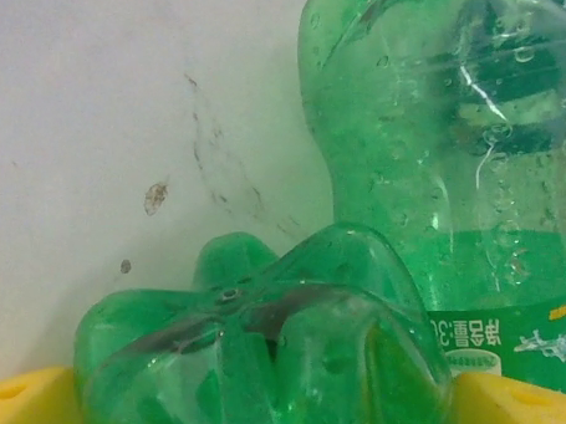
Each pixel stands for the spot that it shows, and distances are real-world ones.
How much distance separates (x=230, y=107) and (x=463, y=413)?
3.22 inches

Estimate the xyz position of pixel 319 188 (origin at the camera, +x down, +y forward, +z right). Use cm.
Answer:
(-0.6, 13.4, 1.0)

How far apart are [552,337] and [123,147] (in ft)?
0.301

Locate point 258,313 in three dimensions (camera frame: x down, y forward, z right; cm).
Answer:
(1.5, 7.2, -0.4)

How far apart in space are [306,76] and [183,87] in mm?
27

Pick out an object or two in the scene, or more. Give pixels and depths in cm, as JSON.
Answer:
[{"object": "green bottle", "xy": [263, 419], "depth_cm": 6.5}]

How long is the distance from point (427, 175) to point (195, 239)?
0.168 feet

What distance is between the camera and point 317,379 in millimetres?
66

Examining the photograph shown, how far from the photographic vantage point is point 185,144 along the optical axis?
0.108m

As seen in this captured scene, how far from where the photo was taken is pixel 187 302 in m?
0.091

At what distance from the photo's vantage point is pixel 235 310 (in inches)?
2.95

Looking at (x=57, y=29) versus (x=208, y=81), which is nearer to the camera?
(x=57, y=29)

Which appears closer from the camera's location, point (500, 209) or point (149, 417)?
point (149, 417)

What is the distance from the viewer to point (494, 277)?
0.091 meters

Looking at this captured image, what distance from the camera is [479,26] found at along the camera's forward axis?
0.298 ft

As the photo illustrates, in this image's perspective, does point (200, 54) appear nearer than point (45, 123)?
No

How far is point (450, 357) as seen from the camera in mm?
94

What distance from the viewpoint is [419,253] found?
94mm
